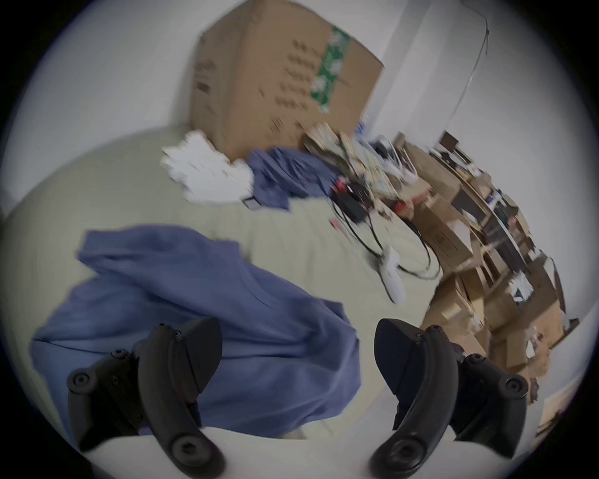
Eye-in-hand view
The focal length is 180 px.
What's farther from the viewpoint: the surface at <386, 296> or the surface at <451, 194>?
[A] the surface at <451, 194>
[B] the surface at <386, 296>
A
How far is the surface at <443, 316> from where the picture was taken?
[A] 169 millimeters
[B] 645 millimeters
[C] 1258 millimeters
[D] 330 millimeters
B
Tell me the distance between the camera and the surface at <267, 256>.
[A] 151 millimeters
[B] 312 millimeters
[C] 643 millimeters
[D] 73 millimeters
B
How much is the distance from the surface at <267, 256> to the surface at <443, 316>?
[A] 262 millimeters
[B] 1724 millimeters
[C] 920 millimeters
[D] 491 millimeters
C
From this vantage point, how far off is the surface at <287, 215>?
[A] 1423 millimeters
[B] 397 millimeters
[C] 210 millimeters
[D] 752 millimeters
B
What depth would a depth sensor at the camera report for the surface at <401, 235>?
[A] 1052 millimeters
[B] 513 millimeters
B
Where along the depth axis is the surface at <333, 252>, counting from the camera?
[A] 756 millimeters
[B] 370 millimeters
B
